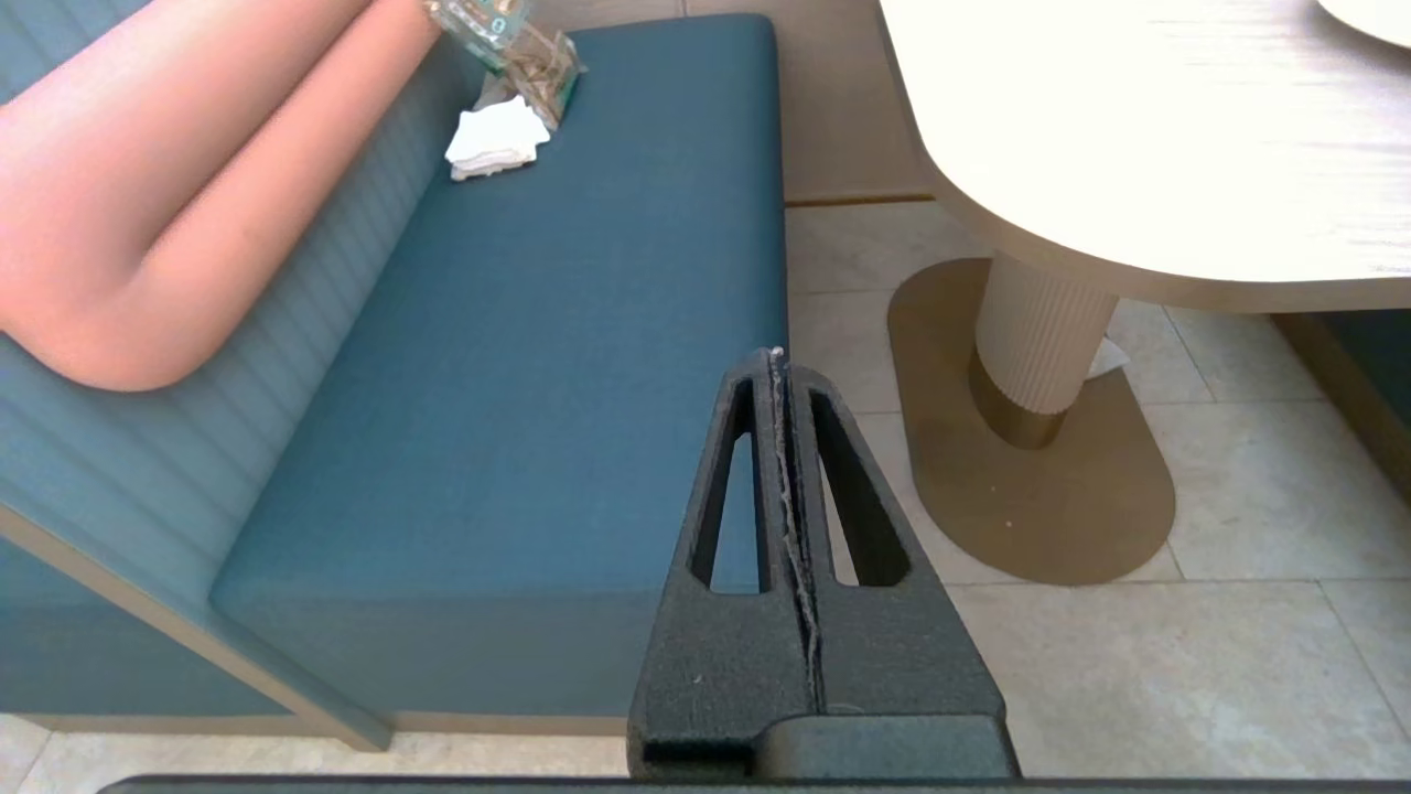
Query: How far away does the table pedestal seen at (1045, 489) sit from the point where this was shot?
[A] 243.9 centimeters
[B] 354.3 centimeters
[C] 115.6 centimeters
[D] 167.9 centimeters
Result: C
Query: Does the table pedestal seen at (1045, 489) measure less than 20 centimeters from side to side?
[A] No
[B] Yes
Result: A
